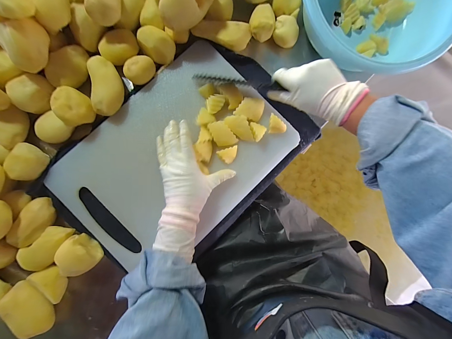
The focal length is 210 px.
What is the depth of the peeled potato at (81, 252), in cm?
34.7
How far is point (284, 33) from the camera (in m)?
0.38
